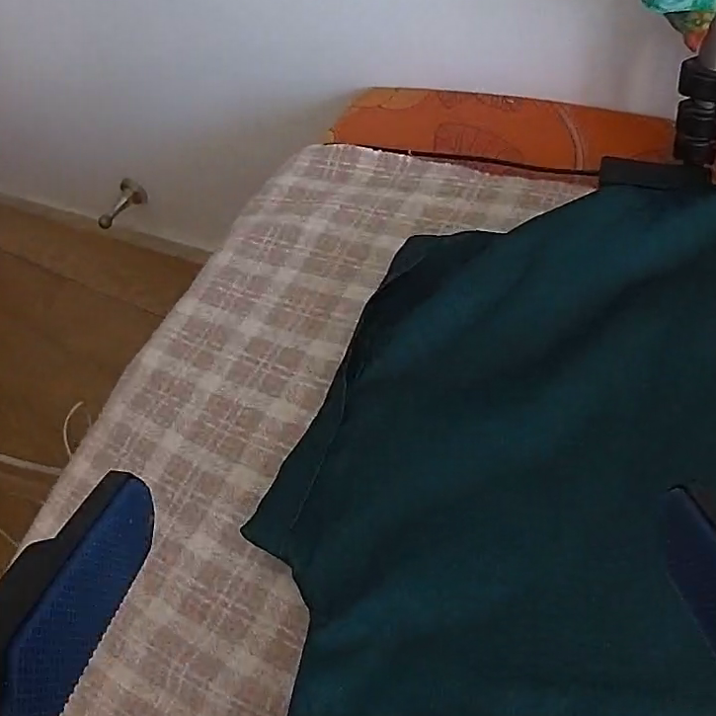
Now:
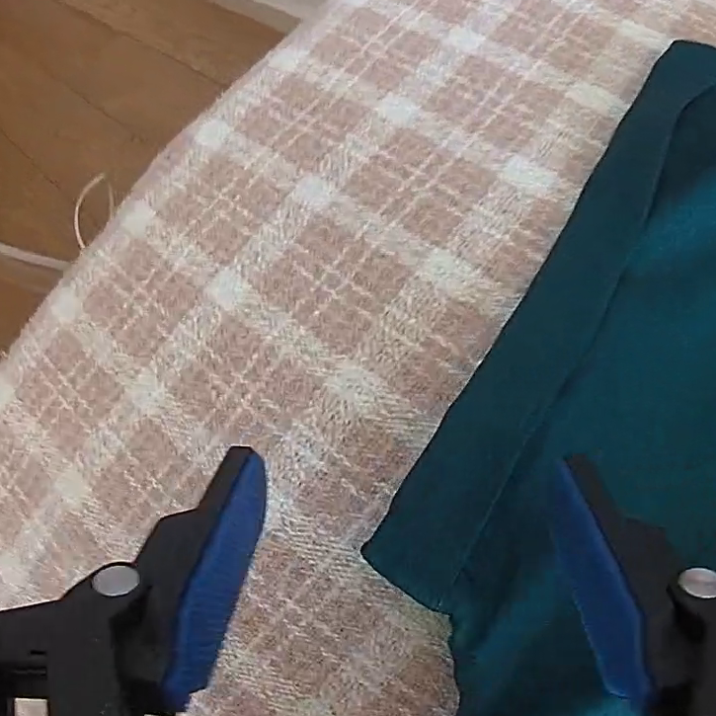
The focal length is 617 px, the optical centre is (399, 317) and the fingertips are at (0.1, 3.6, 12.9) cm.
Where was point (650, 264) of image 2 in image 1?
[379, 378]
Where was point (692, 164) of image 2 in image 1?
[400, 313]
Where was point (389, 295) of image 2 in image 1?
[253, 428]
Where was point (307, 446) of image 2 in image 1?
[221, 512]
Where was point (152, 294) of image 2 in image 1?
[130, 451]
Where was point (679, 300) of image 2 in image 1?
[395, 392]
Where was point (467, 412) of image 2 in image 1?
[287, 474]
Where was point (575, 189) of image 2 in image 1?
[344, 349]
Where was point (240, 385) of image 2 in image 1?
[183, 489]
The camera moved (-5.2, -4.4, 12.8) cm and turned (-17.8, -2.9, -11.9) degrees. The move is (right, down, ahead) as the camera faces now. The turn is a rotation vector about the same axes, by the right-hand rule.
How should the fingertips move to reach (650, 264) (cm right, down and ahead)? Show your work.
In image 1: (379, 378)
Lens distortion: large, but it mostly cancels out here
Corrected for the turn = (379, 378) rotated by (17.8, 2.9, 11.9) degrees = (418, 183)
Parallax in x = 418 - 650 = -232 px
Pixels from centre = 418 - 399 = 19 px
Depth = (focal length * move right - pixels from centre * move ahead) / parallax = (617 * (-5.2) - 19 * 12.8) / (-232) = (-3208.4 - 243.2) / (-232) = -3451.6 / (-232) = 14.9 cm
Right of the camera: about 6.5 cm
Down from the camera: about -1.4 cm
From the fingertips = (right, down, depth) - fingertips = (6.5, -1.4, 14.9) - (0.1, 3.6, 12.9) = (6.4, -5.0, 2.0) cm
Would closing now pinch that exact spot? no
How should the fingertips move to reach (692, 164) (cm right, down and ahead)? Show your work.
In image 1: (400, 313)
Lens distortion: too large to triangulate
Estimated depth: about 14.7 cm
Right of the camera: about 7.8 cm
Down from the camera: about -4.1 cm
From the fingertips = (right, down, depth) - fingertips = (7.8, -4.1, 14.7) - (0.1, 3.6, 12.9) = (7.7, -7.7, 1.8) cm
Would closing now pinch that exact spot? no
